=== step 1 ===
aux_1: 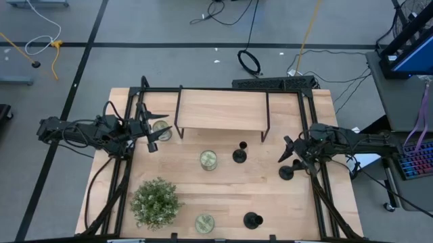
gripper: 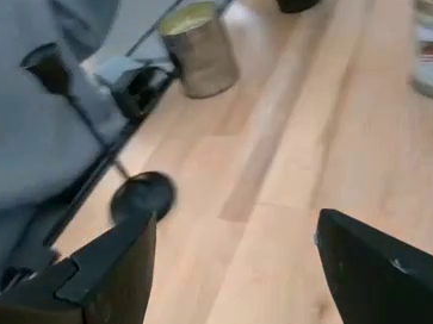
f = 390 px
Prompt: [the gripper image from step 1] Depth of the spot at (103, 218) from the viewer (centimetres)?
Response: 37.6cm

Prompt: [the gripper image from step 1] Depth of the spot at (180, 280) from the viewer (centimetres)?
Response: 29.9cm

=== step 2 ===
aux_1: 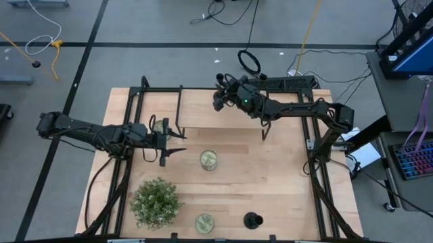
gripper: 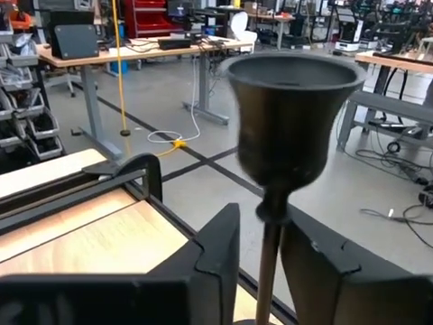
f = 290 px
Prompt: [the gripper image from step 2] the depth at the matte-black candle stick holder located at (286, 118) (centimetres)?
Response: 6.8cm

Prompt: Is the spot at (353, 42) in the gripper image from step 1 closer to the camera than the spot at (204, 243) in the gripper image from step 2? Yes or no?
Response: no

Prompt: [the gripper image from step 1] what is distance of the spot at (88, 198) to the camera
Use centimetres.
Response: 40.5cm

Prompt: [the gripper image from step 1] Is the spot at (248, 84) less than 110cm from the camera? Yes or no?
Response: yes

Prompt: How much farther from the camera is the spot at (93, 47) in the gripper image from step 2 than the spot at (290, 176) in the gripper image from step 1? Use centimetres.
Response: 158.7cm

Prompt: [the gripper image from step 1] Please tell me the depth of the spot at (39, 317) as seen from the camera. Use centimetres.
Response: 4.5cm

